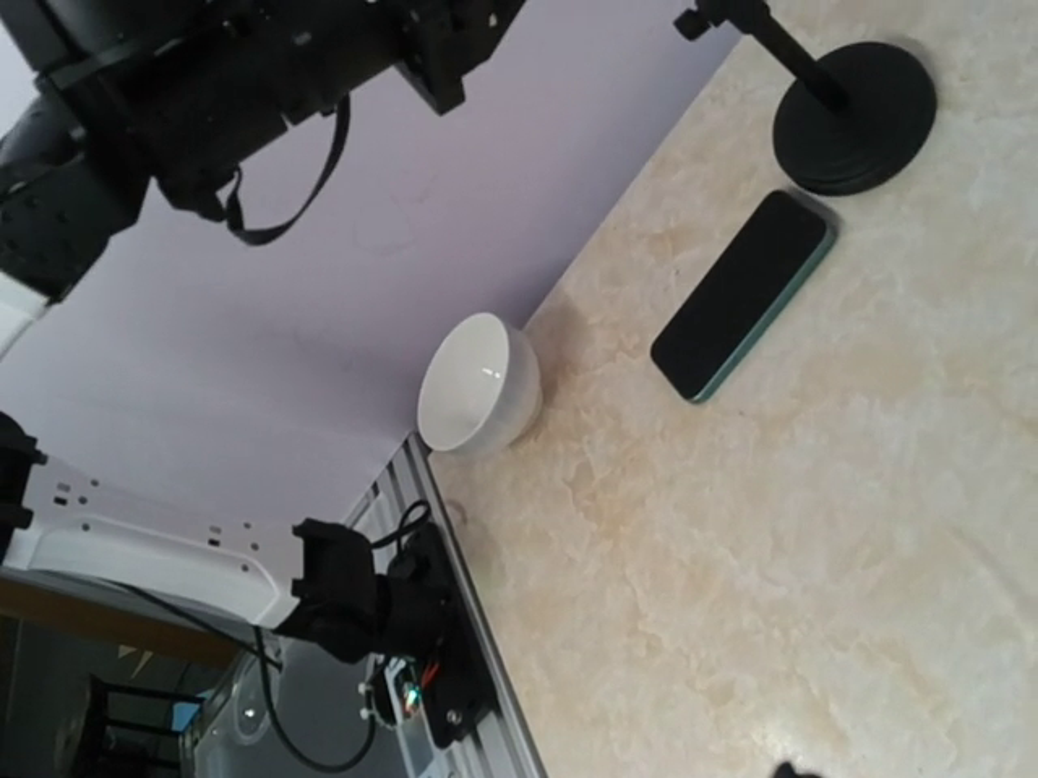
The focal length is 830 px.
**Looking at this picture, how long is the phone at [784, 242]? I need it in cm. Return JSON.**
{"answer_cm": 14.5}

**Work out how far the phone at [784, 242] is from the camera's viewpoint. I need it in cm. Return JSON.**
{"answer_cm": 51.4}

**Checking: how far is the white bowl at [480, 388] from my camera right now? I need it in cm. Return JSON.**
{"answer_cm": 69.4}

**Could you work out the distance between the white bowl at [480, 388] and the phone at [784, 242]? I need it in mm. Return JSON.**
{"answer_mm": 286}

